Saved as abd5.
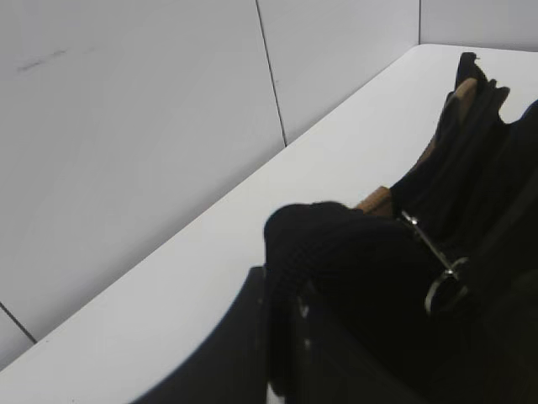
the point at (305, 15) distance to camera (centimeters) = 55.0
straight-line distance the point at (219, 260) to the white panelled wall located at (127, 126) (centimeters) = 16.2
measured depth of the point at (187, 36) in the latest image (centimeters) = 43.6
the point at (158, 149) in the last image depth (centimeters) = 44.8
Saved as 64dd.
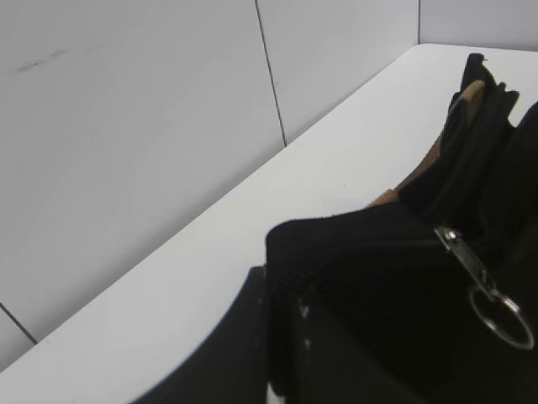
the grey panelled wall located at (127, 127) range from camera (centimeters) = 41.2
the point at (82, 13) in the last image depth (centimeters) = 35.5
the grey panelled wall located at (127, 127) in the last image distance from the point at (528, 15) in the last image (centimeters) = 62.0
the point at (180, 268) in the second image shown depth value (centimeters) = 41.9
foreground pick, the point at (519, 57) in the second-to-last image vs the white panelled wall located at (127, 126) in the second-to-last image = white panelled wall located at (127, 126) in the second-to-last image
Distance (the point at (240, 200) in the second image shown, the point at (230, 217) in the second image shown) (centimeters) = 3.2
